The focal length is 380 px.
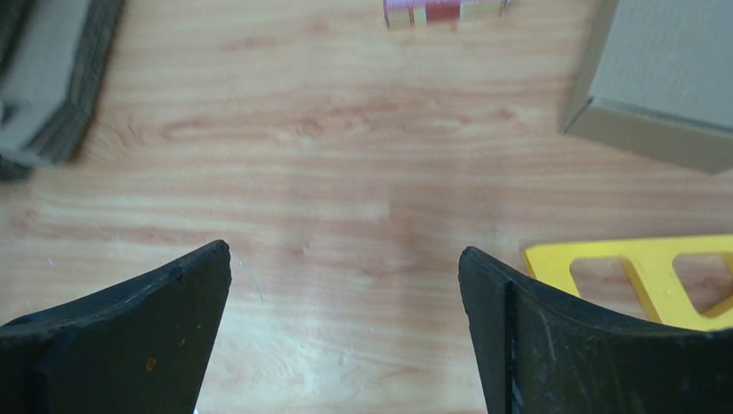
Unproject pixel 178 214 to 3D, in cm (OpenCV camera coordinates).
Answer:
(-15.8, 0.6, 31.6)

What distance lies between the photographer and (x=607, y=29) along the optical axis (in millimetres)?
228

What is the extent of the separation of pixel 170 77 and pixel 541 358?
0.376 metres

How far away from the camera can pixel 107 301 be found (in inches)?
3.36

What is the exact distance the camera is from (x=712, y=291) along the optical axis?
0.226 m

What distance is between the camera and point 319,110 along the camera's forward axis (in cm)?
30.7

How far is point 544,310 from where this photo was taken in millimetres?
82

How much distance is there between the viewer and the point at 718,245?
0.218 m

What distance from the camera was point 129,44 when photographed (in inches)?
14.40

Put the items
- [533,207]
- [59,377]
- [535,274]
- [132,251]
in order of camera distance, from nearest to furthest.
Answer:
[59,377], [535,274], [533,207], [132,251]

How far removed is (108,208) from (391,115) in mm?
261

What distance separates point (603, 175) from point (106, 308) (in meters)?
0.278

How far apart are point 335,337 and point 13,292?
1.002 ft

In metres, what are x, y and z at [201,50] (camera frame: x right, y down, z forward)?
(-0.152, -0.145, 0.346)

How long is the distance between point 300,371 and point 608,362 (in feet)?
0.799

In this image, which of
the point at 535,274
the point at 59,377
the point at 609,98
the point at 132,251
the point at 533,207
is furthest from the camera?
the point at 132,251

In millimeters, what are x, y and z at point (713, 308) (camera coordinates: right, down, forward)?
(200, 59, 222)

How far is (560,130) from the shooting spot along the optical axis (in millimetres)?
266

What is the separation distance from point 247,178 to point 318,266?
0.096 meters

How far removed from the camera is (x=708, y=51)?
0.680ft

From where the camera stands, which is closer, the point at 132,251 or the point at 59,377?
the point at 59,377

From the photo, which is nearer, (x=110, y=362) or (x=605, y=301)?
(x=110, y=362)

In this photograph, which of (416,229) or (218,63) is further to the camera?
(218,63)
